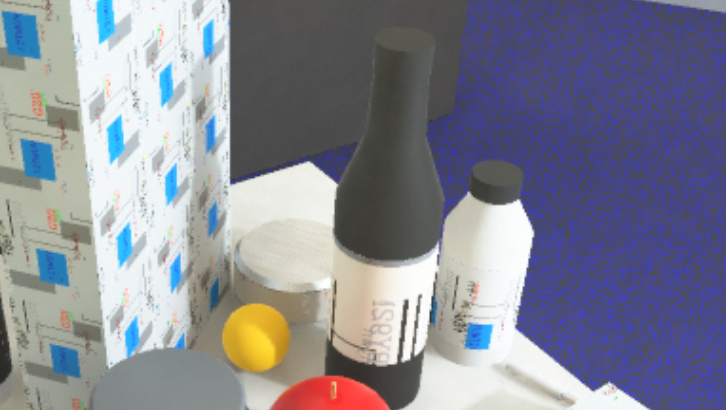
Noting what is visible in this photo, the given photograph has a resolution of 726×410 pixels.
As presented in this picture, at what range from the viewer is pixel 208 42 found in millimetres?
585

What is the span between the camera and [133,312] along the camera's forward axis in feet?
1.791

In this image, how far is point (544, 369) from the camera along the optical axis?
669 millimetres

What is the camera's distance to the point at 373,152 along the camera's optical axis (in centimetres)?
54.3

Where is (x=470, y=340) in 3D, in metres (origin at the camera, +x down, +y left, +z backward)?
(0.086, -0.067, -0.654)

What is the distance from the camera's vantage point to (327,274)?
680 millimetres

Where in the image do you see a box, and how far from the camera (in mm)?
(107, 130), 472 mm

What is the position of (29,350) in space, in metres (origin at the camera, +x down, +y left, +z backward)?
(0.078, 0.178, -0.532)

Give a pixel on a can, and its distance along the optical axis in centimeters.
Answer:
[286,268], 68.2 centimeters

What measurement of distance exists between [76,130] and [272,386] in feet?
0.816

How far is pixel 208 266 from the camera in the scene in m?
0.660

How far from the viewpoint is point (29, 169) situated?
1.532 feet

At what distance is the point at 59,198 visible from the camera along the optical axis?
0.471m
